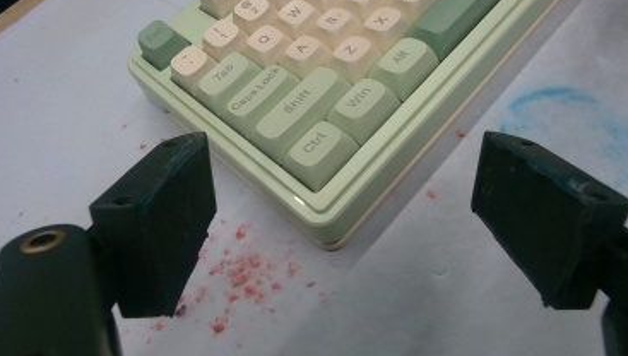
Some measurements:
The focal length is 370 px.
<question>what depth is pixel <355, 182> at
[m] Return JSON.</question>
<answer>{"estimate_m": 0.125}</answer>
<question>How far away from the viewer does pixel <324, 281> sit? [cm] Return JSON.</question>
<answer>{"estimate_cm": 13.2}</answer>
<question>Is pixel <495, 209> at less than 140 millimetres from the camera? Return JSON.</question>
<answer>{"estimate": true}</answer>
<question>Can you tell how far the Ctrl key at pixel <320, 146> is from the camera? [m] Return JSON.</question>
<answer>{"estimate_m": 0.126}</answer>
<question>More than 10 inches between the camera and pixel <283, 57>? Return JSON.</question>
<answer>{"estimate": false}</answer>
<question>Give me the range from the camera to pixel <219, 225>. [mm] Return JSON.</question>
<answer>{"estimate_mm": 156}</answer>
